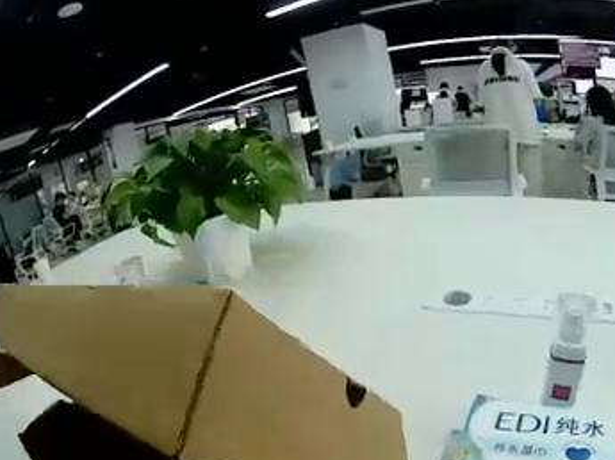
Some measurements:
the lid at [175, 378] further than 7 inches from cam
no
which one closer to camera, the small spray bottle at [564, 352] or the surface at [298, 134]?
small spray bottle at [564, 352]
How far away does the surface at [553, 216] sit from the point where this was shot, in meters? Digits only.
0.72
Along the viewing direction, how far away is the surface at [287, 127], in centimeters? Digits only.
601
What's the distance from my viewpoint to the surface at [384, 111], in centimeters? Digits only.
519
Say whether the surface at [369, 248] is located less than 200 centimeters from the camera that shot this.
yes
